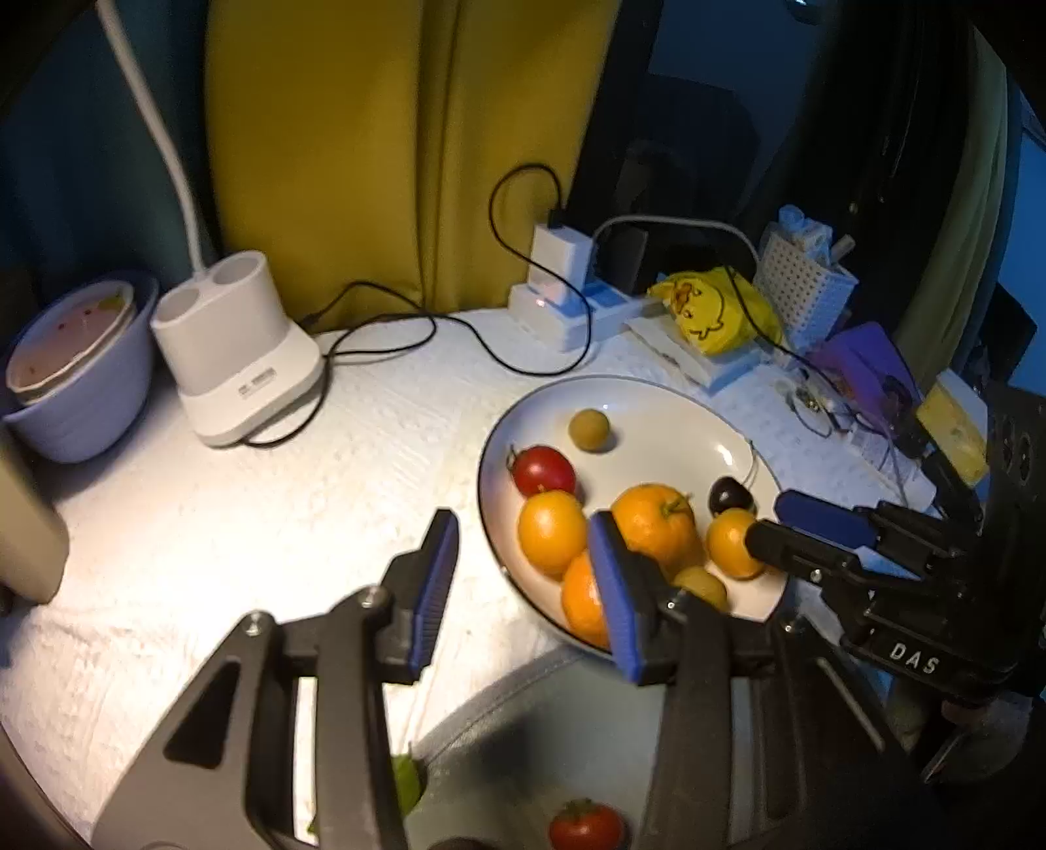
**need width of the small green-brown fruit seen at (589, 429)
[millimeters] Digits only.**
26

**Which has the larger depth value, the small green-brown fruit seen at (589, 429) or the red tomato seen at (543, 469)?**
small green-brown fruit

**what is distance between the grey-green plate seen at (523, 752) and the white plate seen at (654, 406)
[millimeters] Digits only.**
211

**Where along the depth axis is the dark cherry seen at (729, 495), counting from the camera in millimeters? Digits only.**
198

